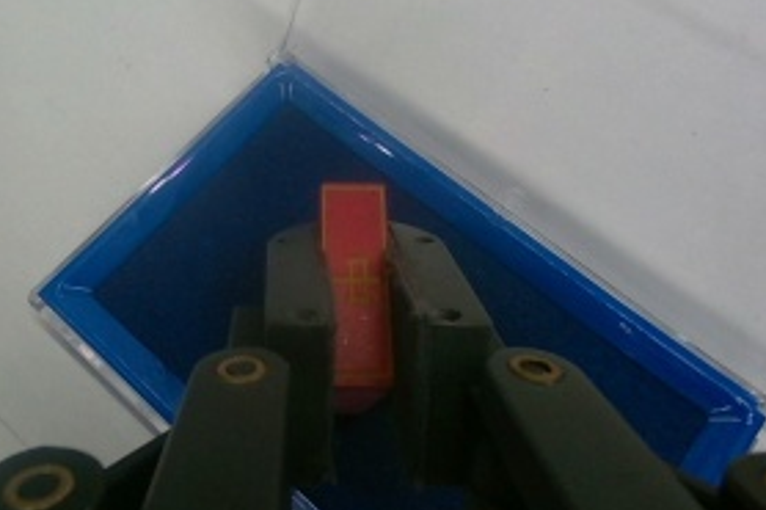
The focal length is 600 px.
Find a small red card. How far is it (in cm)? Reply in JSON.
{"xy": [354, 274], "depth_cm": 9.5}
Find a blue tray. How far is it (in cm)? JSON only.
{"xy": [128, 255], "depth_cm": 13.5}
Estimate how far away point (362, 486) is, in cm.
11.7
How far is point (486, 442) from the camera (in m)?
0.072
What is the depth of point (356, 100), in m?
0.167
